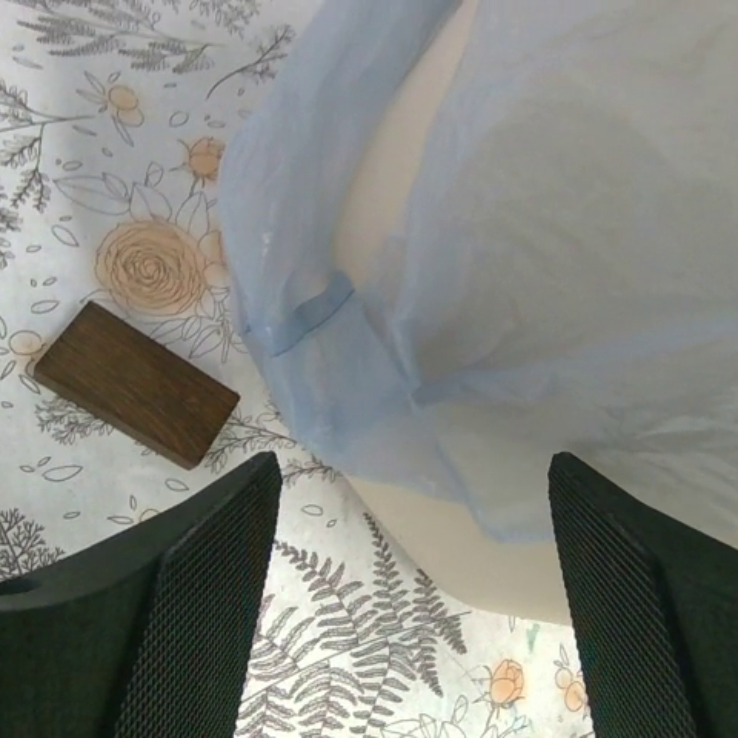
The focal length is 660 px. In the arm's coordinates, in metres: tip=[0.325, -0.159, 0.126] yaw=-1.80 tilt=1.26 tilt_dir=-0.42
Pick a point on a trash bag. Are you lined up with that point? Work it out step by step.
Trash bag: pixel (718, 288)
Going straight down, the gripper lands at: (256, 516)
Error right in the picture ≈ 0.043 m
Error up in the picture ≈ 0.032 m
Picture right, in the arm's axes = (cos(yaw), sin(yaw)) = (cos(-1.80), sin(-1.80)) = (-0.227, -0.974)
Picture up, in the arm's axes = (-sin(yaw), cos(yaw)) = (0.974, -0.227)
Move = error right × picture right + error up × picture up = 0.043 × (-0.227, -0.974) + 0.032 × (0.974, -0.227) = (0.021, -0.049) m
New position = tip + move = (0.325, -0.159) + (0.021, -0.049) = (0.346, -0.208) m
Length of the move = √(0.021² + (-0.049)²) = 0.053 m
Lined up (within 0.02 m)? 0.053 ≥ 0.02, so no
